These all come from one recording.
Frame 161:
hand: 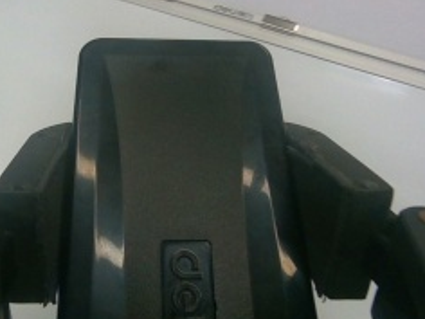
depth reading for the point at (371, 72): 0.218 m
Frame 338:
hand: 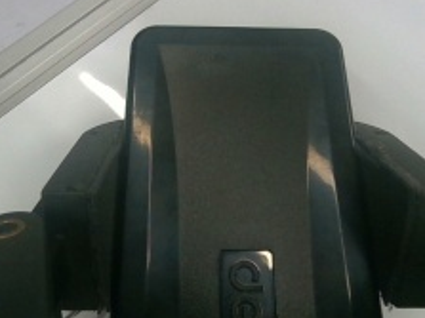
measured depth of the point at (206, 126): 0.082 m
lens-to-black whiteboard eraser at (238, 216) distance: 0.077 m
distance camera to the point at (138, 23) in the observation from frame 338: 0.136 m
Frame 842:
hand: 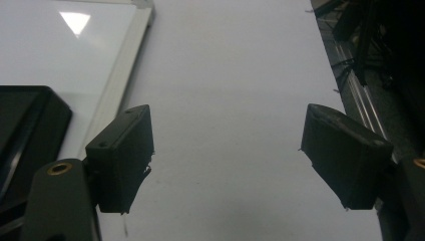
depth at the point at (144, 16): 0.227 m
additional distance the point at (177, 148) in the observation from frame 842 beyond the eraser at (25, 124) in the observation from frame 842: 0.039 m
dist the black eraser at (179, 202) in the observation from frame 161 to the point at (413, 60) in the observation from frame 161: 0.195 m
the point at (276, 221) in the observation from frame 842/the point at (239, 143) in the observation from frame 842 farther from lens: the point at (239, 143) in the observation from frame 842
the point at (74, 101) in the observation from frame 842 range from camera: 0.176 m
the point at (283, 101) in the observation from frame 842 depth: 0.193 m
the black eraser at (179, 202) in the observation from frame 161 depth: 0.077 m
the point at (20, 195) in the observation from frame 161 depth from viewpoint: 0.061 m
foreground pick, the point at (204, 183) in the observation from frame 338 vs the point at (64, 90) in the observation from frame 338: the point at (204, 183) in the observation from frame 338
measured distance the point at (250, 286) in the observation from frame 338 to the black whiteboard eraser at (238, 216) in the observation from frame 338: 0.013 m
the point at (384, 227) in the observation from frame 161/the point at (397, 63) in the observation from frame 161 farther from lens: the point at (397, 63) in the observation from frame 161
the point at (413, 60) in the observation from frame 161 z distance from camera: 0.226 m
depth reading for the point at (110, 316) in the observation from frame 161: 0.068 m
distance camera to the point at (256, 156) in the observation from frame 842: 0.163 m
